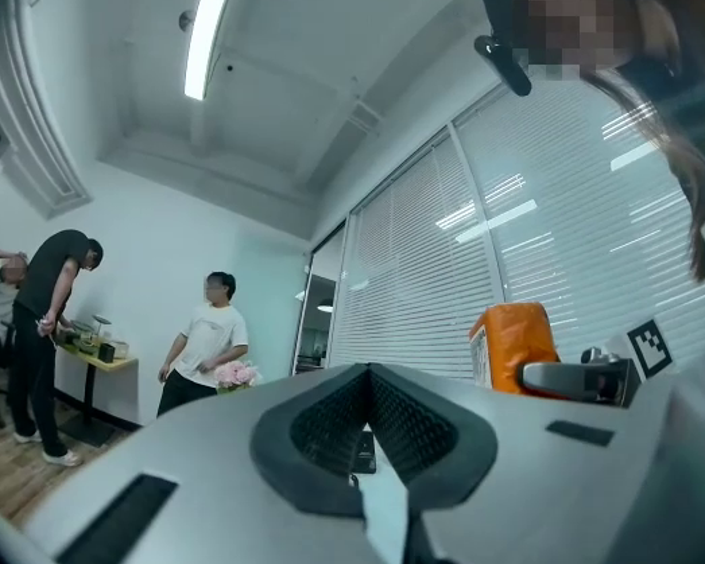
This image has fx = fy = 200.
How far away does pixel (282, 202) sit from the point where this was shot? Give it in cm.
It's about 267.9 cm away.
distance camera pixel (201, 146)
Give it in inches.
Somewhere near 79.7 in.
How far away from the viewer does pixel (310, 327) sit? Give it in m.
That's 2.407 m.
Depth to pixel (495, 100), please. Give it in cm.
It's 67.4 cm away.
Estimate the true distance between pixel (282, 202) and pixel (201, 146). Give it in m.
Close to 1.377 m.
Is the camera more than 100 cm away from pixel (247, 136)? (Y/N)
Y
